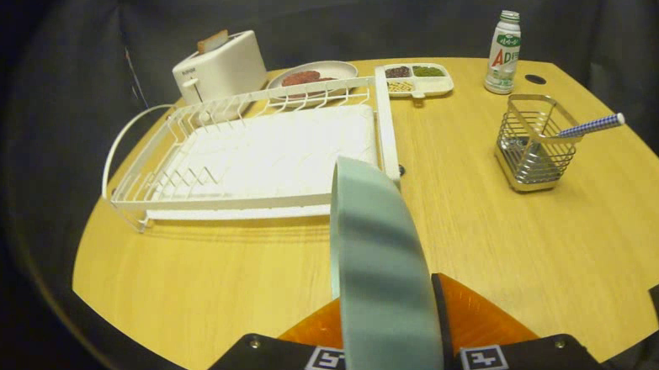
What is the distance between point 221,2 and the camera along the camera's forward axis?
63.5 cm

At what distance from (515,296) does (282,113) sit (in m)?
0.498

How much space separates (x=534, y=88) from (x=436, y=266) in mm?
553

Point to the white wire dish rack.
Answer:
(256, 151)

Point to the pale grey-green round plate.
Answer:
(380, 303)

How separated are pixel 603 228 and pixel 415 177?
26.0 centimetres

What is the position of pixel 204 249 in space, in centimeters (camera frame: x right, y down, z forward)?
(-17.3, 9.7, 33.6)

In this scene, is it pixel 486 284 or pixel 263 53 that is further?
pixel 263 53

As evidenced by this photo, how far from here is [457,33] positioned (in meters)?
0.675

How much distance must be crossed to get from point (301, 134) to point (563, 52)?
975 millimetres

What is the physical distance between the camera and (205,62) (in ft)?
1.423

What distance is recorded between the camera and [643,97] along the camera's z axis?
0.390 m

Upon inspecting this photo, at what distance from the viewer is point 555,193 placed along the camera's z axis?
0.856 ft

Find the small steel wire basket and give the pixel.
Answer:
(534,151)

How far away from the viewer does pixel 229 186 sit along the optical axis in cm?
39.4

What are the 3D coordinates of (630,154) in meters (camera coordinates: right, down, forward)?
(0.508, -0.055, 0.257)

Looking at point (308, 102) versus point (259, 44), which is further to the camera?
point (259, 44)

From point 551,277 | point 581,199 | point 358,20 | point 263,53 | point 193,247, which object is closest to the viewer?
point 551,277

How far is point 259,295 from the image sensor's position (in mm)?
270

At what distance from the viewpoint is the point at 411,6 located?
2.077 feet
